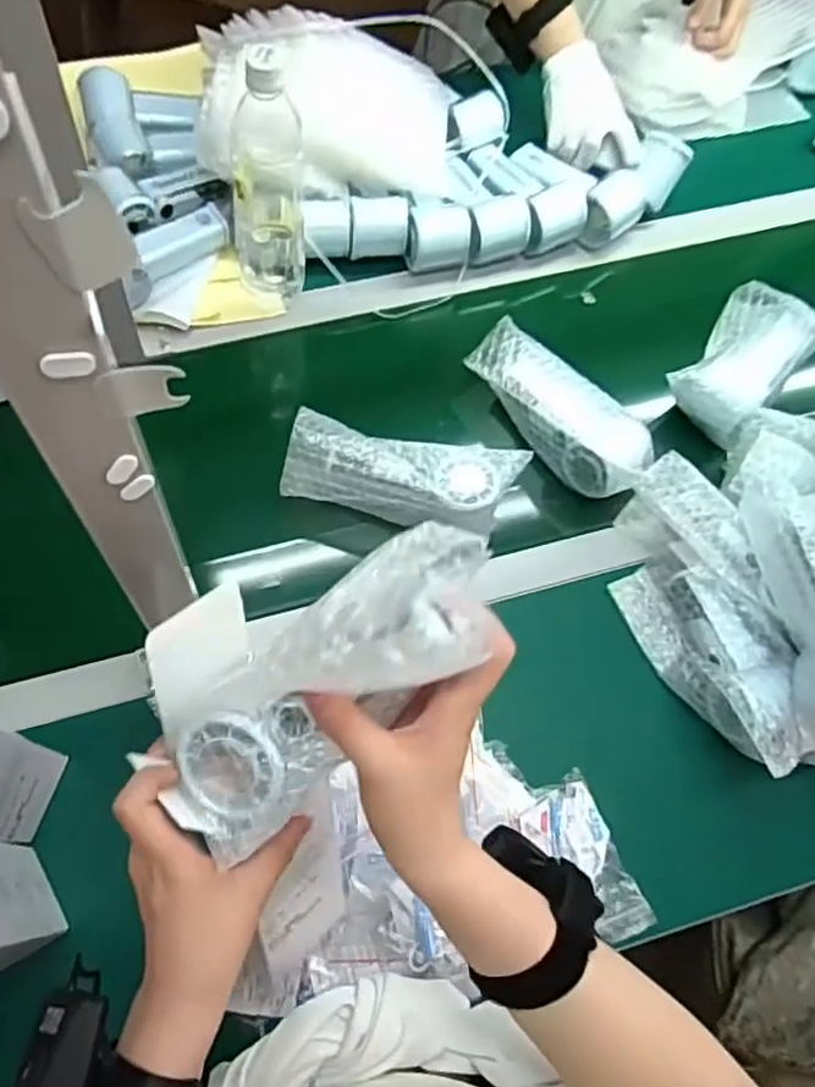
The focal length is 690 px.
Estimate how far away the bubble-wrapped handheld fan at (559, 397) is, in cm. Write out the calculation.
Edges: (477, 345), (637, 482)
Physical size: about 20.0 cm
Size in pixels = sqrt((637 - 477)^2 + (482 - 345)^2) = 211 px
Distance = focal length * physical size / size in pixels = 690 * 20.0 / 211 = 65.4 cm
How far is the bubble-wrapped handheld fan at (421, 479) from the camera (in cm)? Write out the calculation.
Edges: (287, 450), (508, 493)
Physical size: about 19.9 cm
Size in pixels = sqrt((508 - 287)^2 + (493 - 450)^2) = 225 px
Distance = focal length * physical size / size in pixels = 690 * 19.9 / 225 = 61.0 cm
